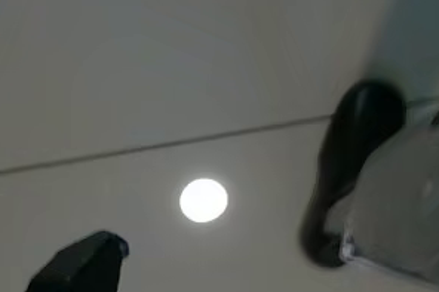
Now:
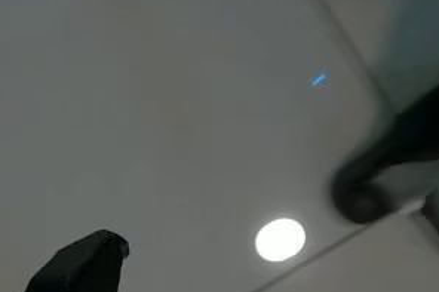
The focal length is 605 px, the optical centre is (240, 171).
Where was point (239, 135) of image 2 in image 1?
out of view
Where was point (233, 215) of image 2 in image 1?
[329, 10]
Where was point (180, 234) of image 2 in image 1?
[267, 6]
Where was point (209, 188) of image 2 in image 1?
out of view
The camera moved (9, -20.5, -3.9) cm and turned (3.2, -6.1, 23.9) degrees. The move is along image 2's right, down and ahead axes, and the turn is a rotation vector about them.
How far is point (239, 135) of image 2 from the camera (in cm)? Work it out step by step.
In image 1: out of view, so can't triangulate
Depth ≈ 60.9 cm
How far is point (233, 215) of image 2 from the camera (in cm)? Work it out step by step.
In image 1: (329, 10)
Lens distortion: small
With the camera's turn undone = (329, 10) rotated by (-3.2, 6.1, -23.9) degrees = (326, 7)
Disparity in y = 7 - 215 = -208 px
Pixels from centre = 7 - 171 = -164 px
Depth = (focal length · move down - pixels from centre · move ahead) / disparity = (605 · (-20.5) - (-164) · (-3.9)) / (-208) = (-12402.5 - 639.6) / (-208) = -13042.1 / (-208) = 62.7 cm
